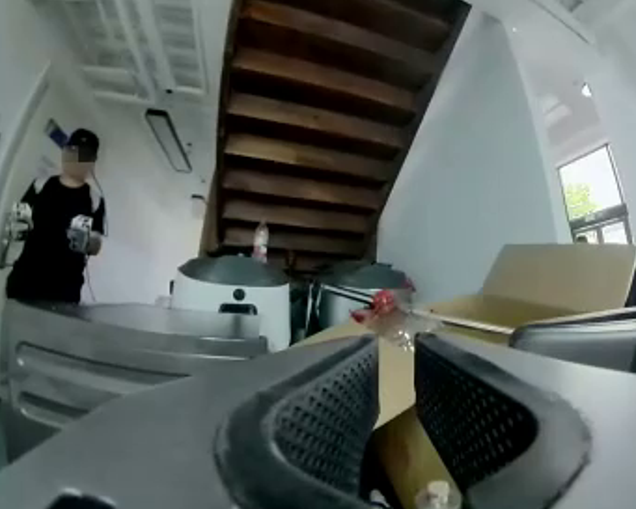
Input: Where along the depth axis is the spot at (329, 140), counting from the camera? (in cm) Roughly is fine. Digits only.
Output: 184
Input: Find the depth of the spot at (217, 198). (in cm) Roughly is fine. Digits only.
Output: 203
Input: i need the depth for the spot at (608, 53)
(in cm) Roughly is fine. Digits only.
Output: 88
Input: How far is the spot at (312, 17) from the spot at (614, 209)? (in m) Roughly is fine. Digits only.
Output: 3.56
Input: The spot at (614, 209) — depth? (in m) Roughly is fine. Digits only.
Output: 2.00
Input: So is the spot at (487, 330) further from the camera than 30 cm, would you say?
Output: Yes
